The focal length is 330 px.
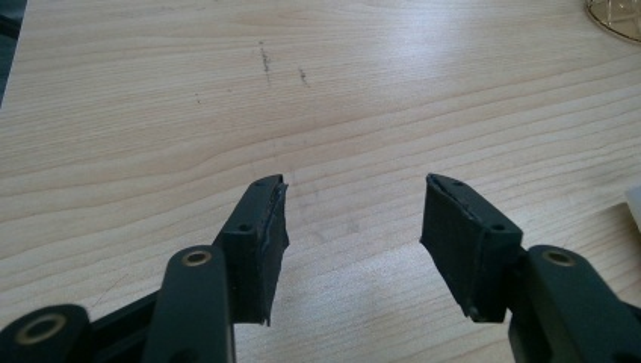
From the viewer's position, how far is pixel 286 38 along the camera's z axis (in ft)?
0.719

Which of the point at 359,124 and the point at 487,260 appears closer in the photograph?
the point at 487,260

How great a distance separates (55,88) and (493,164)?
253 mm

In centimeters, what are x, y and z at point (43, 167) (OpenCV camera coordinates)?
(-14.1, -0.7, 16.5)

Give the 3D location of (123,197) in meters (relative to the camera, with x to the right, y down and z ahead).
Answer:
(-0.096, 0.008, 0.158)

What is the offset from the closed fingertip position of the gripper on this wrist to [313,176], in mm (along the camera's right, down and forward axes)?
(-13, -10, 53)

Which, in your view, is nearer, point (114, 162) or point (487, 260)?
point (487, 260)

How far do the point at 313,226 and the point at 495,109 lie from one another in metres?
0.130

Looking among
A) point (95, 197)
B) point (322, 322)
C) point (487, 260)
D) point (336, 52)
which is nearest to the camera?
point (487, 260)

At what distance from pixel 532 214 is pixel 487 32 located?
0.140 metres

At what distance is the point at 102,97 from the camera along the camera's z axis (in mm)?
189

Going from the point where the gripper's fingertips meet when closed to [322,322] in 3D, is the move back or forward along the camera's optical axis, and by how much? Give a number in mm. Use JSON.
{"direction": "forward", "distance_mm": 18}

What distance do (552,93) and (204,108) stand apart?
0.688 ft

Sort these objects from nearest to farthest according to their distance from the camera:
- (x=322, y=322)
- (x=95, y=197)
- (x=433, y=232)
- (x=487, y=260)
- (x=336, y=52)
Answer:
(x=487, y=260) < (x=433, y=232) < (x=322, y=322) < (x=95, y=197) < (x=336, y=52)

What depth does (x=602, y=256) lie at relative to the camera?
0.487 feet

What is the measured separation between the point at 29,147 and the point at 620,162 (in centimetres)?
31.5

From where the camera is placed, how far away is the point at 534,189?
0.165 meters

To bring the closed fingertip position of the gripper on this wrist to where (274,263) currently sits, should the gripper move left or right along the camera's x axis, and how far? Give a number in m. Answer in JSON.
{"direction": "left", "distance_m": 0.022}

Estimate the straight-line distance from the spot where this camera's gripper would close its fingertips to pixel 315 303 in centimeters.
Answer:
4.9

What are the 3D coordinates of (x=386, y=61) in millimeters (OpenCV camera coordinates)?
(42, -78, 211)

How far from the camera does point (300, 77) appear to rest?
7.92 inches

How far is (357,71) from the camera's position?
0.672 ft

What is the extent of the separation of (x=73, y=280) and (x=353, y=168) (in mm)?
134

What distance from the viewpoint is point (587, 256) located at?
0.487ft

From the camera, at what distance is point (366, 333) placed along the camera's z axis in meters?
0.130

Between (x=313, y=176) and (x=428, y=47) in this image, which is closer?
(x=313, y=176)

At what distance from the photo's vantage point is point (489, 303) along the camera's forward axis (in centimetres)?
7.6
